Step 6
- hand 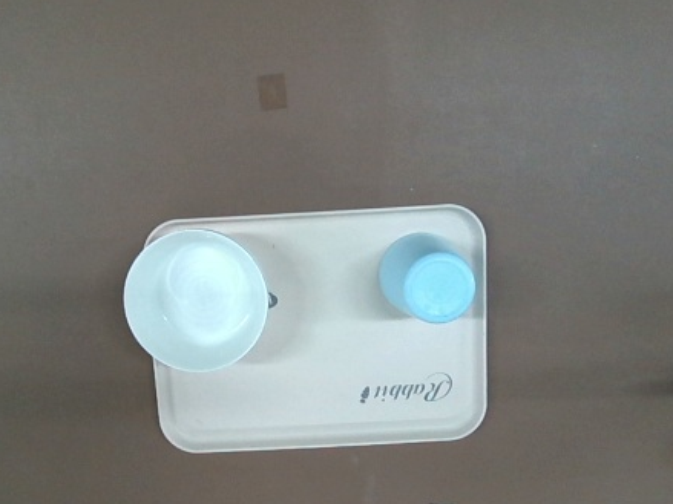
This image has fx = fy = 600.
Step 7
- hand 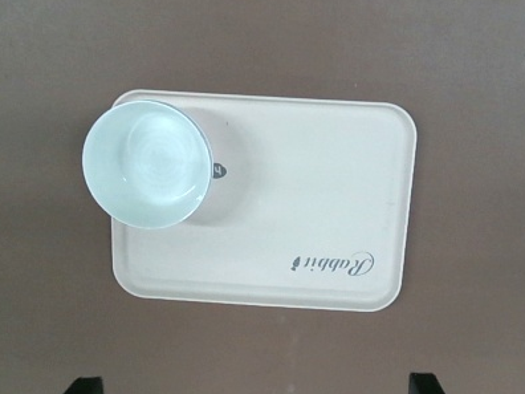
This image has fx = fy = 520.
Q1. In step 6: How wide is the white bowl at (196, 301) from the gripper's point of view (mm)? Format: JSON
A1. {"answer_mm": 120}

